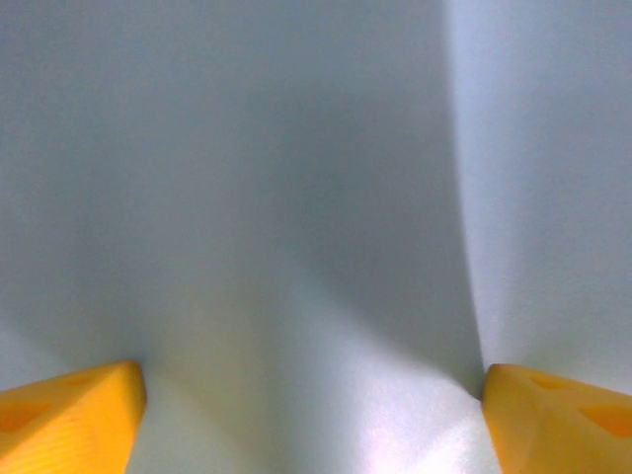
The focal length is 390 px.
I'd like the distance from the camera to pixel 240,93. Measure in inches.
3.1 inches.
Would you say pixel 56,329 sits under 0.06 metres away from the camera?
No.
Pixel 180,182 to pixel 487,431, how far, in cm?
9.5 centimetres.
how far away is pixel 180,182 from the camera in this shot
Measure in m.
0.084 metres.
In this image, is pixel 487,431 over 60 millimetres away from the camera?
Yes.
